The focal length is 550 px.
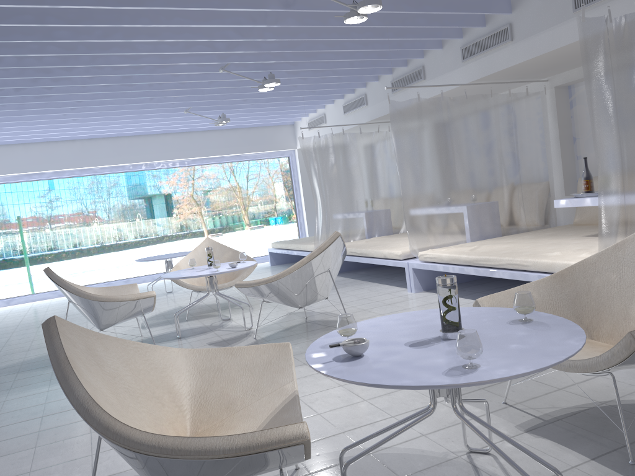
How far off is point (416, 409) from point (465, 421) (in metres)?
0.92

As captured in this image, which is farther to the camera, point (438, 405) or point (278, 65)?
point (278, 65)

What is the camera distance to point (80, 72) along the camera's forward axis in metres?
5.20

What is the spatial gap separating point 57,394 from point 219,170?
8323 millimetres

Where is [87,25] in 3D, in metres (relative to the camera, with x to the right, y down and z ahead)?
(-1.65, -1.52, 3.94)

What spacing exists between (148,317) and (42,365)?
1641 millimetres

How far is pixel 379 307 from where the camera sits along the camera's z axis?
4.85 metres

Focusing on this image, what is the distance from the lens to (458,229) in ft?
18.1

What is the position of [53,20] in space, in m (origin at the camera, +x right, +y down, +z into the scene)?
(-1.84, -1.52, 3.84)

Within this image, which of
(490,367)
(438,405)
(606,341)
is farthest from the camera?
(438,405)

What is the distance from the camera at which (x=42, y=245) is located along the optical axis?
10159 millimetres

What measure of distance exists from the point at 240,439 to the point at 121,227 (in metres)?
10.1

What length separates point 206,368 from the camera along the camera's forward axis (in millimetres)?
2061

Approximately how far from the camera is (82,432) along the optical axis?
2.75m

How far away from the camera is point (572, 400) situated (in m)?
2.39

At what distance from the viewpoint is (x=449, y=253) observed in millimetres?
4793

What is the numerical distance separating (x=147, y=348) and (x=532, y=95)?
5.27 m

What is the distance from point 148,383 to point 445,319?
1.01 meters

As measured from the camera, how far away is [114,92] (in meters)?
5.98

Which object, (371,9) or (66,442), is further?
(371,9)

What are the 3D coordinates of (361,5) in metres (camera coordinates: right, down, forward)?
(0.29, -1.55, 3.67)

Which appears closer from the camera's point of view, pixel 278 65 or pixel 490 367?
pixel 490 367

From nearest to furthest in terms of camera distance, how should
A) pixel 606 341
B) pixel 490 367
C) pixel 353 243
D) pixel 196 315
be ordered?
pixel 490 367 → pixel 606 341 → pixel 196 315 → pixel 353 243
